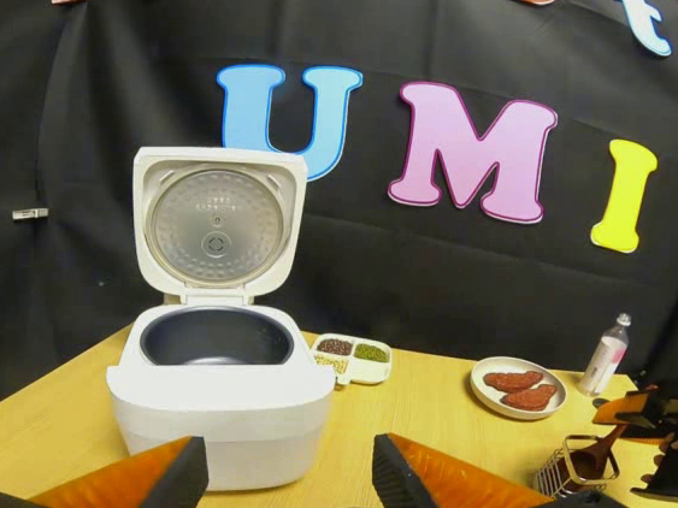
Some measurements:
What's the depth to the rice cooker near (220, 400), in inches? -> 12.0 inches.
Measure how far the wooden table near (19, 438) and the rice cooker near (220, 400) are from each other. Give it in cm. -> 35.0 centimetres.
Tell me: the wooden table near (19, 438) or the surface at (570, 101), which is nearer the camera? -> The wooden table near (19, 438).
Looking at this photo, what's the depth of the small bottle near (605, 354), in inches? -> 23.9 inches.
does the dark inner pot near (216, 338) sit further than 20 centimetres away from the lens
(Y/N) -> Y.
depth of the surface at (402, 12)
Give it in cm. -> 66.3 centimetres.
